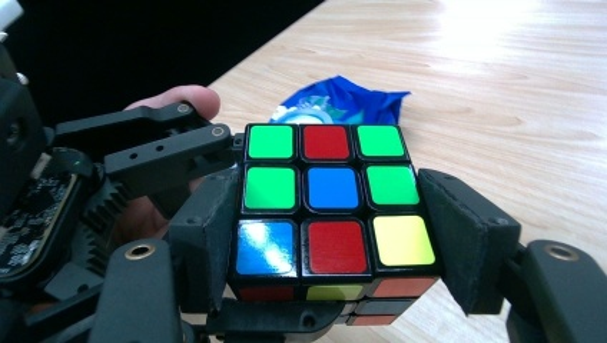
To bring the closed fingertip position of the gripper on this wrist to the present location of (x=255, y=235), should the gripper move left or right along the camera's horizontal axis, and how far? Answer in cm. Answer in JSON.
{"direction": "left", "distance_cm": 2.1}

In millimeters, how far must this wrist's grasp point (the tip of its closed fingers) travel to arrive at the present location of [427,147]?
194

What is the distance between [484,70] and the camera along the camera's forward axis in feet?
1.058

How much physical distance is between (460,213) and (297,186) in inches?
1.71

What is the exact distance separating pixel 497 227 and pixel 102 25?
96.9 centimetres

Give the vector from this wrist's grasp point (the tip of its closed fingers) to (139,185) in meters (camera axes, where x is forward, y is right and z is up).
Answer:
(0.009, -0.073, 0.001)

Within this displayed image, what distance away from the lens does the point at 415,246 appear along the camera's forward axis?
0.082m

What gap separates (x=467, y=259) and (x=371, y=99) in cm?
23.8

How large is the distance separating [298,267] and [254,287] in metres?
0.012

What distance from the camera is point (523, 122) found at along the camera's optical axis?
0.859ft

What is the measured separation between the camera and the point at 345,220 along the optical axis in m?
0.086

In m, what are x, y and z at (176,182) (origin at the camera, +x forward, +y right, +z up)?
(0.127, -0.051, -0.005)

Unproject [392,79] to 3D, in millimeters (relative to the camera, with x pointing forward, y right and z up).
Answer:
(361, 105, 107)

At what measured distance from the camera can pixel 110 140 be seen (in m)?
0.125

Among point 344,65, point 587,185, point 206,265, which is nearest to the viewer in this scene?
point 206,265

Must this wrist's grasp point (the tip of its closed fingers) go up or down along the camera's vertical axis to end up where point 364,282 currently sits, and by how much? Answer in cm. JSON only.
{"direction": "down", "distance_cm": 2.1}

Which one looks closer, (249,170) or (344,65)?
(249,170)

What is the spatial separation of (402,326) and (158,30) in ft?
3.130

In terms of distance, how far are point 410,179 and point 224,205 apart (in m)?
0.056

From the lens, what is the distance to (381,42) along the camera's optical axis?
43.1cm

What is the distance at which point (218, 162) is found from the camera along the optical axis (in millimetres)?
130

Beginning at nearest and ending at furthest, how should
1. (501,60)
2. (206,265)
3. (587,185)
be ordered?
(206,265) → (587,185) → (501,60)

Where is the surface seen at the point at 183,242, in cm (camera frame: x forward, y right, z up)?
(6.3, -2.4, -1.5)

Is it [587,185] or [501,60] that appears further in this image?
[501,60]

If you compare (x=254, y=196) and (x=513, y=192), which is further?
(x=513, y=192)

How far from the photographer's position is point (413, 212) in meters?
0.088

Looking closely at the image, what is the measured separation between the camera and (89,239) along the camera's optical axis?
0.106 meters
